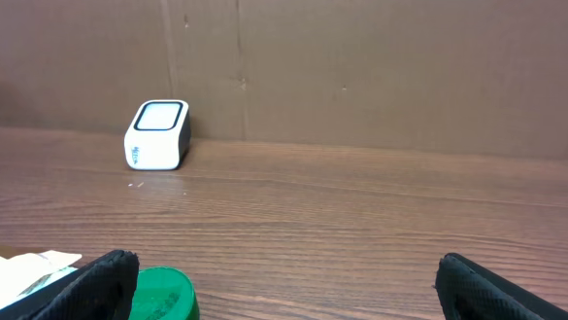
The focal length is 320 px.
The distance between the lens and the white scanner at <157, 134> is 520 millimetres.
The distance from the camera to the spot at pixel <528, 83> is 524 millimetres.
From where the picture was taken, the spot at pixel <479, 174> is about 524 millimetres away.
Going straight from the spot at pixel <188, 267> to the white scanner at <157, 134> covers 260 millimetres.
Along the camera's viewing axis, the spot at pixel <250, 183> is 502 millimetres out.
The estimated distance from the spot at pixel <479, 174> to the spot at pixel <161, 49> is 614 millimetres.
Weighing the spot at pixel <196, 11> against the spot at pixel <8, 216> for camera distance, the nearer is the spot at pixel <8, 216>.
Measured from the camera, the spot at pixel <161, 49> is 597 millimetres away.
